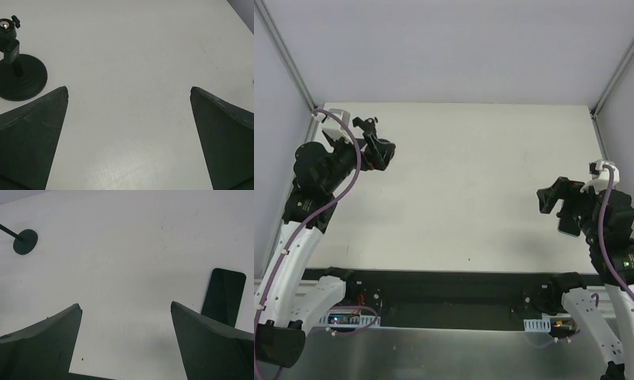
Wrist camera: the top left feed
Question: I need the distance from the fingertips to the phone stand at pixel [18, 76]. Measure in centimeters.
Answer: 37.3

